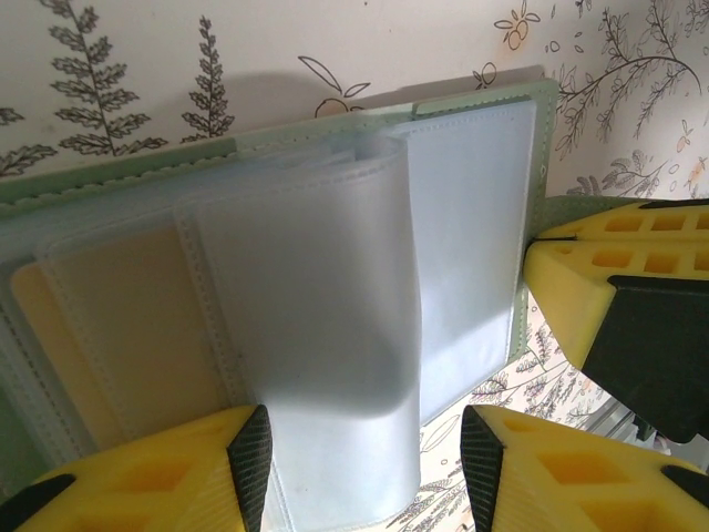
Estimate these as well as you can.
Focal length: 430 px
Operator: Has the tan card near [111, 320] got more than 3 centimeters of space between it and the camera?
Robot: Yep
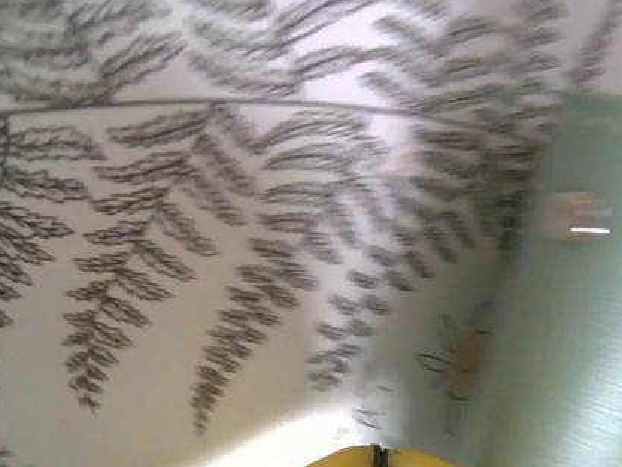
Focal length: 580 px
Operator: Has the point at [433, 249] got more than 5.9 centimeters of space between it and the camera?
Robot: Yep
